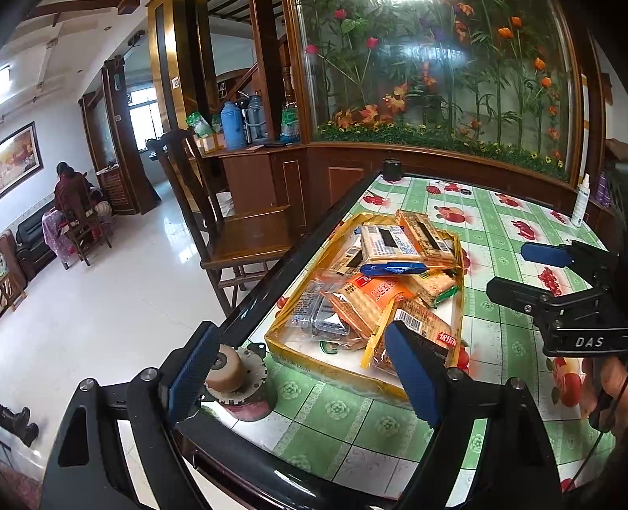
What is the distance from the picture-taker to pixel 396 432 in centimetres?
16.7

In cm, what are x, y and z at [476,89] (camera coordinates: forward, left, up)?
(89.8, -92.5, 91.8)

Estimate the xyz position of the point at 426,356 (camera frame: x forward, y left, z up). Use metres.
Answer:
(0.082, -0.044, -0.039)

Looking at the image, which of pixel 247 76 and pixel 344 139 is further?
pixel 247 76

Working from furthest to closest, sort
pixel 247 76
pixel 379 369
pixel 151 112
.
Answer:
1. pixel 151 112
2. pixel 247 76
3. pixel 379 369

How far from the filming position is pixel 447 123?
43.14 inches

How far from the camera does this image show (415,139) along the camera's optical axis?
1215 millimetres

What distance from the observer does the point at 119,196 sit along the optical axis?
292.6 cm

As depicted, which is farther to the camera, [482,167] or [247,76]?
[247,76]

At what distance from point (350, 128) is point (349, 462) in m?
1.52

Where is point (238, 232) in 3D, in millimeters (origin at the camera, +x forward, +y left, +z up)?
(1075, 344, 103)

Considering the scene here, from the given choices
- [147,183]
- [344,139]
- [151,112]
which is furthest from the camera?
[151,112]

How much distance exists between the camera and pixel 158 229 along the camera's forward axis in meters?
2.42

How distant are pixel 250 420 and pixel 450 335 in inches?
8.08

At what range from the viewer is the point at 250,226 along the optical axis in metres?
1.11

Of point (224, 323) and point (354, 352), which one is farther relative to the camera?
point (224, 323)

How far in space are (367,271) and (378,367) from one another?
0.302 feet

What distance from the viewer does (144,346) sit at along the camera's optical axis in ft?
3.66

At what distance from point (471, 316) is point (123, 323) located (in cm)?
184.4

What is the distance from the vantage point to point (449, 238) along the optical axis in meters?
0.36

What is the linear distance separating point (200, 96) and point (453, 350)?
2312 millimetres

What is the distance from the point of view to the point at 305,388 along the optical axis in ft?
0.71

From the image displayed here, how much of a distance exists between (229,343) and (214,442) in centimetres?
12.2
